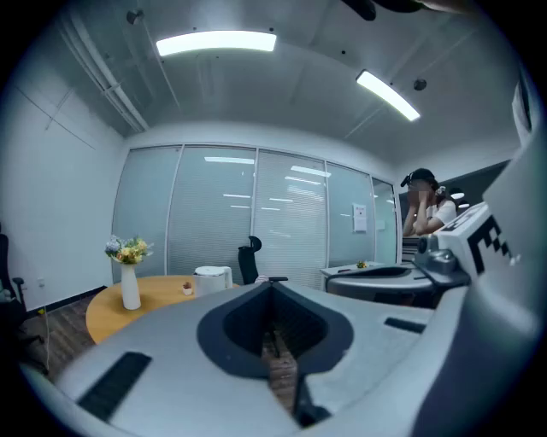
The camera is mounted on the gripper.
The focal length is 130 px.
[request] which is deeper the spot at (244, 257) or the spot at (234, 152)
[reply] the spot at (234, 152)
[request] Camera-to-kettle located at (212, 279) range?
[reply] 1.5 ft
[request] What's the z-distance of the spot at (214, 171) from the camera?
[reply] 5.1 ft
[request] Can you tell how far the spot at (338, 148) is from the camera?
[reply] 6.7 ft
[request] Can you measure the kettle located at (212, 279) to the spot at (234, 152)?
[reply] 5.5 ft
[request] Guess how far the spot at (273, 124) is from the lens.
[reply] 6.0 ft
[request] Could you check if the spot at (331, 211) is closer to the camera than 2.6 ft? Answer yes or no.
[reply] no
